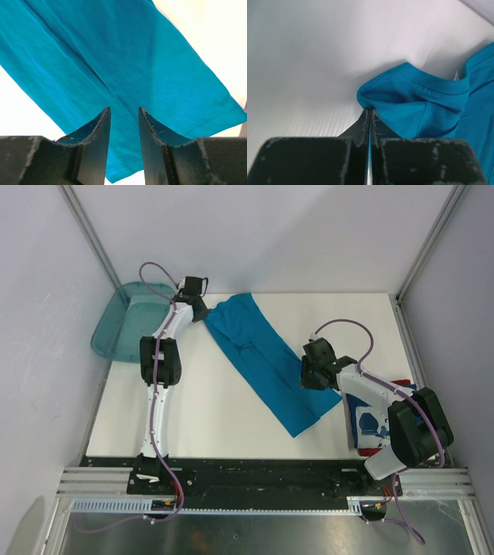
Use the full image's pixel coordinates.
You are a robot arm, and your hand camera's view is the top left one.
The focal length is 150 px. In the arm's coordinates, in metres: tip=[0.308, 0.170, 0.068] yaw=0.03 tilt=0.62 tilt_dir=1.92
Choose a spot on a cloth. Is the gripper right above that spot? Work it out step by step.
Cloth: pixel (116, 54)
Spot straight below the gripper: (130, 92)
Gap right in the picture: about -0.018 m
Gap up in the picture: about 0.051 m
Picture right, in the arm's axes = (cos(yaw), sin(yaw)) = (cos(0.03), sin(0.03)) = (1.000, 0.030)
Picture up, in the arm's axes = (-sin(yaw), cos(yaw)) = (-0.030, 1.000)
Move = gap right * picture right + gap up * picture up = -0.018 * (1.000, 0.030) + 0.051 * (-0.030, 1.000) = (-0.020, 0.050) m
Goal = tip + move = (0.308, 0.170) + (-0.020, 0.050) = (0.288, 0.220) m
Distance to move = sqrt((-0.020)^2 + 0.050^2) = 0.054 m
Lined up (within 0.02 m)? 0.054 >= 0.02, so no
